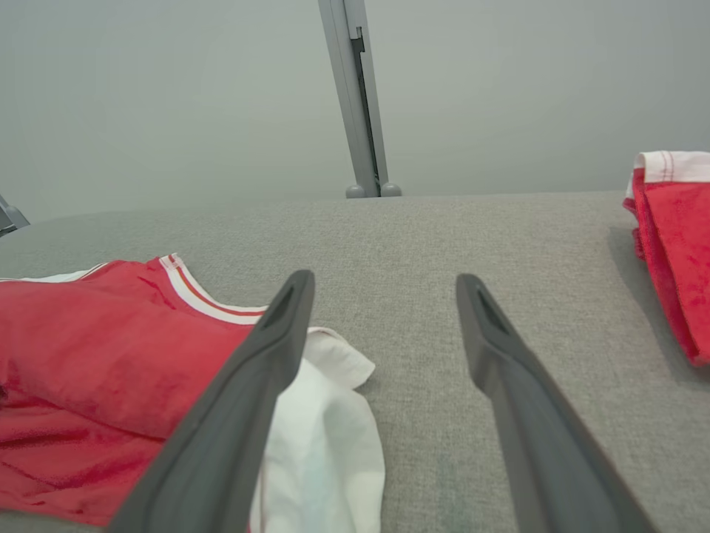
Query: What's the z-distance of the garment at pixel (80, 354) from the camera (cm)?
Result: Approx. 19.9 cm.
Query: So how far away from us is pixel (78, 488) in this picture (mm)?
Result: Approx. 184 mm.
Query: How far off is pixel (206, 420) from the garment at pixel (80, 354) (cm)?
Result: Approx. 18.1 cm.
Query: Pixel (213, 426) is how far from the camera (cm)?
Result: Approx. 6.3 cm.
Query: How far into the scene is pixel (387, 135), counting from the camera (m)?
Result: Approx. 0.630 m.
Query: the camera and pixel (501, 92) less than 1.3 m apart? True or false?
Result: True.
